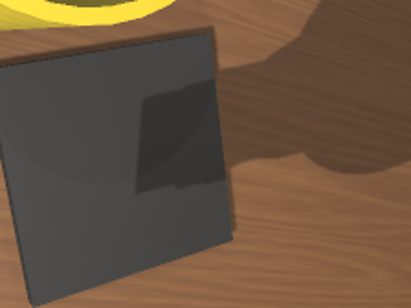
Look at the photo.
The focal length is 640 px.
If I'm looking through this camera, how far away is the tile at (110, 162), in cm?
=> ~20 centimetres
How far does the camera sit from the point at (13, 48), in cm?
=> ~18 centimetres
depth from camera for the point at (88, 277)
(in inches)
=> ~8 inches
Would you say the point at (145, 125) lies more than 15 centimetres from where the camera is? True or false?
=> true
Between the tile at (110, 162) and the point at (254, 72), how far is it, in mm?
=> ~62 millimetres
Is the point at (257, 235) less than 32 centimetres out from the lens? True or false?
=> true
